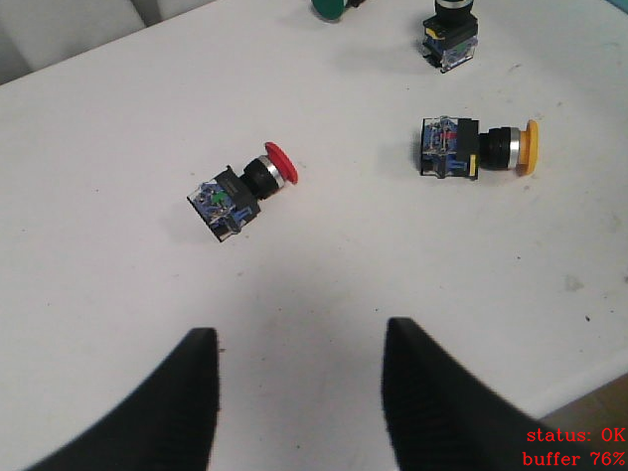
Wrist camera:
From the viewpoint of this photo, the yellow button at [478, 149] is 33.3 cm away.
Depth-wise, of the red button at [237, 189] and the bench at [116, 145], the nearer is the red button.
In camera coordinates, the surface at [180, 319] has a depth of 33.4 cm.
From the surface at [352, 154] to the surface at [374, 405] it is 18.5 cm.
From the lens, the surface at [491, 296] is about 31.1 cm away.
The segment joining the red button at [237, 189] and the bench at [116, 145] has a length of 14.7 cm.
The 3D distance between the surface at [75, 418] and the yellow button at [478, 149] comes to 31.5 cm.
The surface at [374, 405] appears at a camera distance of 29.3 cm.
